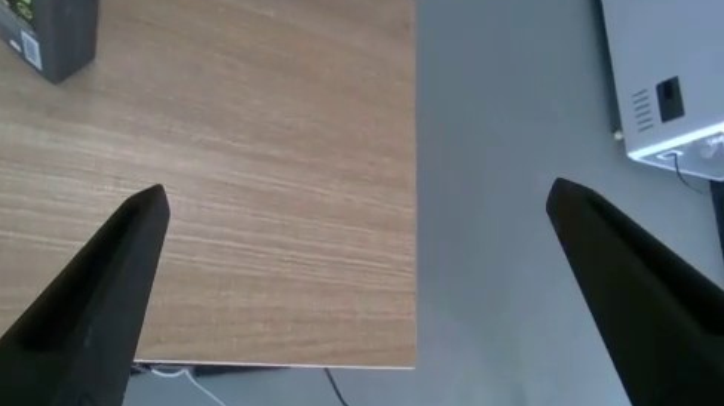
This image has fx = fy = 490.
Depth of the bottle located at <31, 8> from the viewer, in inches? About 8.8 in
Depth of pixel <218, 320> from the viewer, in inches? About 11.8 in
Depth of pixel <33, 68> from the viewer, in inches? About 10.8 in
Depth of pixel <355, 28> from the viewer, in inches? About 16.4 in
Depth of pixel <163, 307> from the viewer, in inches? About 11.2 in
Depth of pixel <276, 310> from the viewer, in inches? About 12.7 in
